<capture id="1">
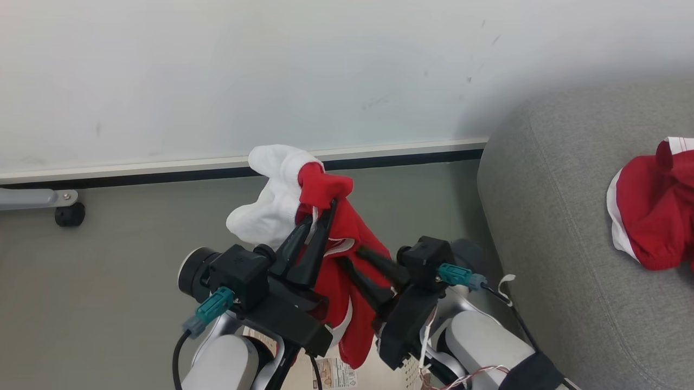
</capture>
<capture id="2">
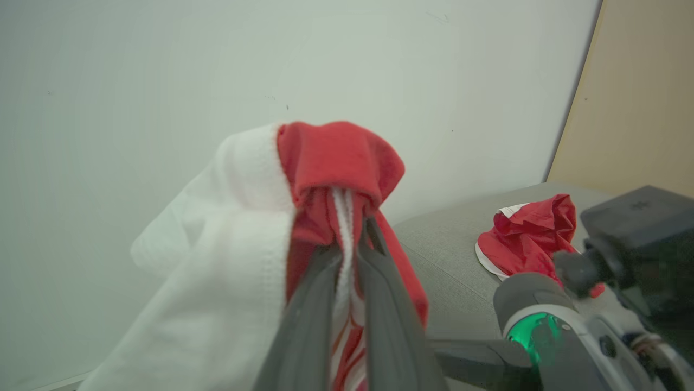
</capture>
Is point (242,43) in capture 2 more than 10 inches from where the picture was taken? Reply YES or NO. YES
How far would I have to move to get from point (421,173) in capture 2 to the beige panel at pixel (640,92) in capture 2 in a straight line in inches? 34.3 inches
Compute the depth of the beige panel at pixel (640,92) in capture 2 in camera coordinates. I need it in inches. 35.0 inches
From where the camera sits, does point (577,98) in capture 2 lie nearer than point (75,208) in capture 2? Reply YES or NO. NO
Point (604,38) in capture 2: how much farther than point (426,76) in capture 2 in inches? 8.9 inches
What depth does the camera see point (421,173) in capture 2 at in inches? 33.9 inches
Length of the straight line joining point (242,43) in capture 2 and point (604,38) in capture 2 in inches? 51.6 inches
